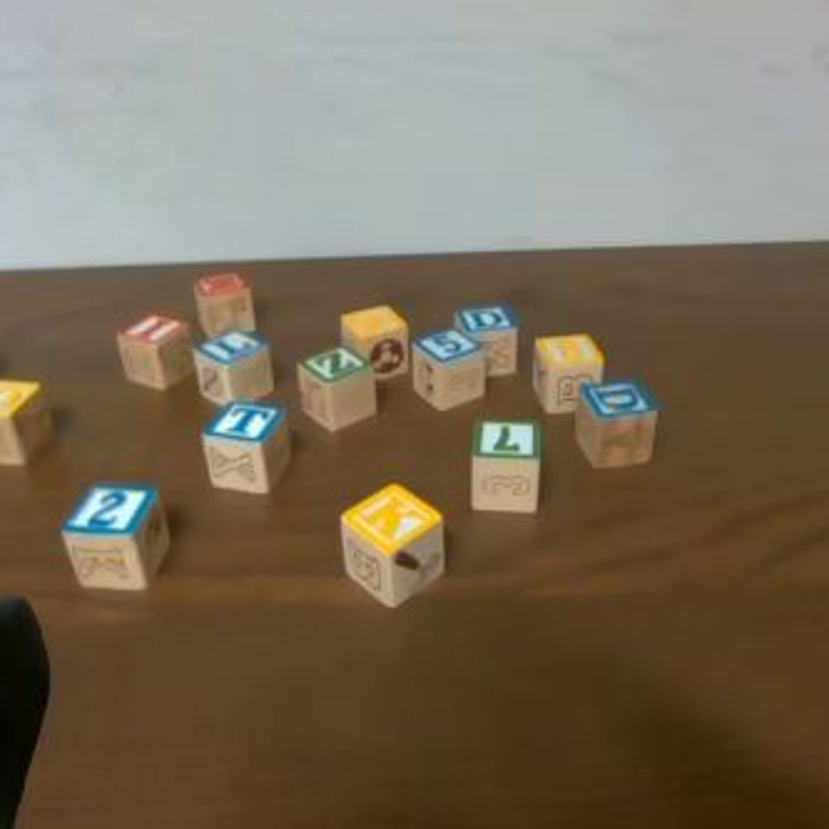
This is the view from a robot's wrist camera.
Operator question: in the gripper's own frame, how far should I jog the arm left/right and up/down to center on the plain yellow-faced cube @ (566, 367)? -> right 60 mm, down 98 mm
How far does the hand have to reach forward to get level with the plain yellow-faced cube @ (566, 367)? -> 312 mm
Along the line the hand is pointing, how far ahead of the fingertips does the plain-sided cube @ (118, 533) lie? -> 185 mm
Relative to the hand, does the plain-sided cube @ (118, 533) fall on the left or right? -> left
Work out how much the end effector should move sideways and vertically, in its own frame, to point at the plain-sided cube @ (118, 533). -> left 128 mm, down 113 mm
